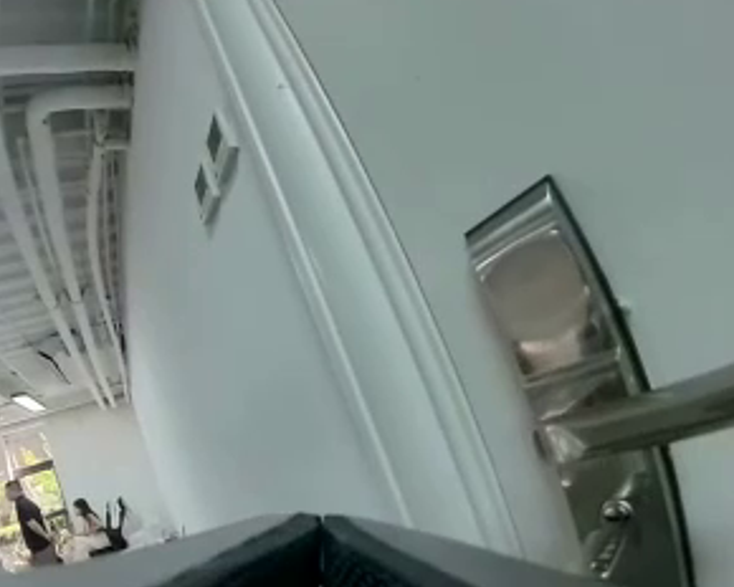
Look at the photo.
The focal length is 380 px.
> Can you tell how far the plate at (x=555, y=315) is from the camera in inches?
8.4 inches
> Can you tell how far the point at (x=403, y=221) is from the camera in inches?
11.6 inches
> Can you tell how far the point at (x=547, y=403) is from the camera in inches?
8.7 inches
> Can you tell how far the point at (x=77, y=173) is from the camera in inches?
51.0 inches
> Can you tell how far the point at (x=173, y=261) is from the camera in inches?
34.9 inches
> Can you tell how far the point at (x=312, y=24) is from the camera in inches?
12.8 inches
